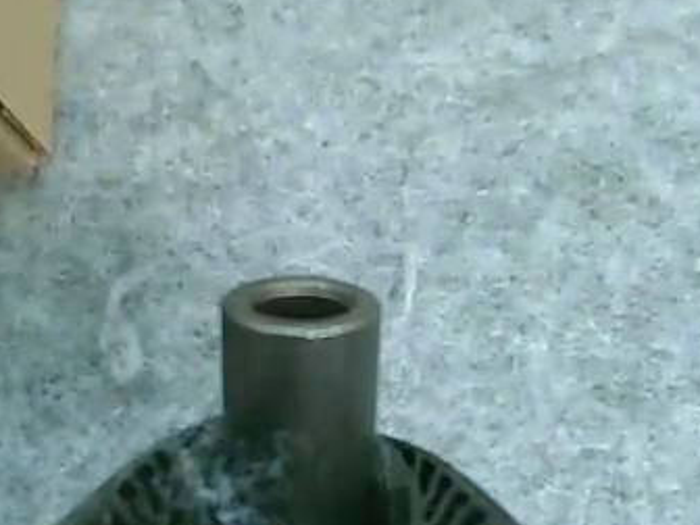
Tell me how far into the scene the spot at pixel column 182, row 15 sits, measured from the camera.
Answer:
approx. 0.191 metres
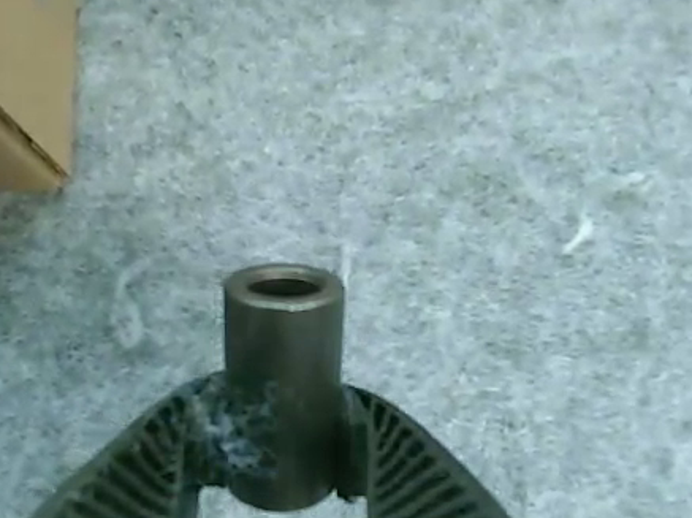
Tell me how far into the scene the spot at pixel column 100, row 21 sits, measured from the camera.
Answer:
approx. 0.192 metres
